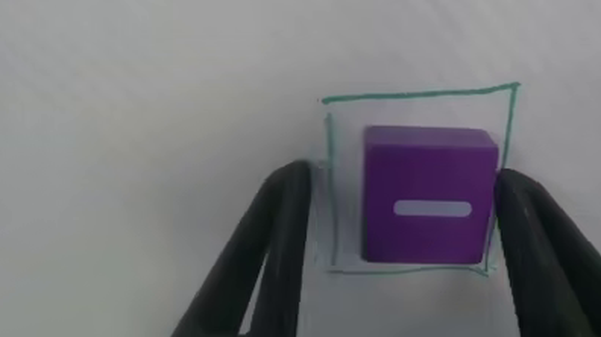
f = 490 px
Question: Distance of the purple block from the lens? Answer in cm. Round it.
Answer: 12

Question: For a two-finger grasp, how wide is the purple block? Answer in cm. Round it.
Answer: 3

Question: Depth estimate for the green-outlined square, please. Answer in cm. Round it.
Answer: 12

